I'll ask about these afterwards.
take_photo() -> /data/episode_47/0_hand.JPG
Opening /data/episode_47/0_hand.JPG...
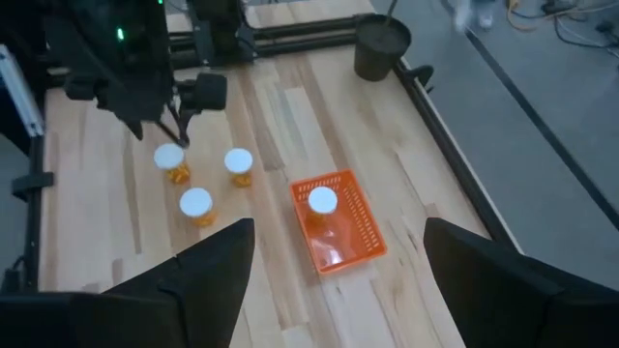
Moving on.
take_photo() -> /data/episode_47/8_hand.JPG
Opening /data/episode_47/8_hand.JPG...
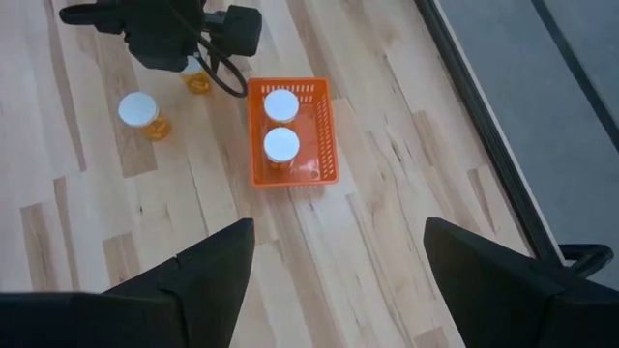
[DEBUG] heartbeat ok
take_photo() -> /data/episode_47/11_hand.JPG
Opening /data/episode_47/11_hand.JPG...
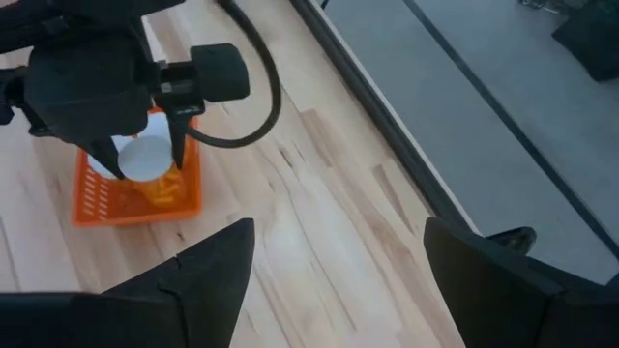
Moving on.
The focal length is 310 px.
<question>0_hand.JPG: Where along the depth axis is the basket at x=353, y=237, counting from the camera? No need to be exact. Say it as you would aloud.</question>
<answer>five hundred thirty-three millimetres</answer>
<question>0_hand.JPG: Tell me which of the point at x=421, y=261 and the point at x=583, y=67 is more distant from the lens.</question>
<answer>the point at x=583, y=67</answer>
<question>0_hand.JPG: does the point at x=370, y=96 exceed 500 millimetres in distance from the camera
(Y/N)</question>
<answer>Y</answer>
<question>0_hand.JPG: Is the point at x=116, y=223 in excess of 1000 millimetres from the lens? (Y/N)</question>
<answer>N</answer>
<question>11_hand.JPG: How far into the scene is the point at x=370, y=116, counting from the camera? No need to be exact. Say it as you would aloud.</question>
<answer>four hundred sixty-four millimetres</answer>
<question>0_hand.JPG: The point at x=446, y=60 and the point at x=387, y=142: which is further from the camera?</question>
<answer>the point at x=446, y=60</answer>
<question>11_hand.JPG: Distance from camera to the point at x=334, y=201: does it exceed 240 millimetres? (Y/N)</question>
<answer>Y</answer>
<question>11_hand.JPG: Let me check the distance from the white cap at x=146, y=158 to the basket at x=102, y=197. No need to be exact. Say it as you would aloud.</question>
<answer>ninety-four millimetres</answer>
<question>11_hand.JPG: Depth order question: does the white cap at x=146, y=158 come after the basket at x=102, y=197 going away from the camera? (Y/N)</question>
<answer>N</answer>
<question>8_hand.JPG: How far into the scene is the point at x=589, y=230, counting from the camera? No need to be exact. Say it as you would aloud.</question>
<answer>one thousand four hundred thirty-nine millimetres</answer>
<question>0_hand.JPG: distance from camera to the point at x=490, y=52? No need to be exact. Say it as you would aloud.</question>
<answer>two thousand one hundred ninety-four millimetres</answer>
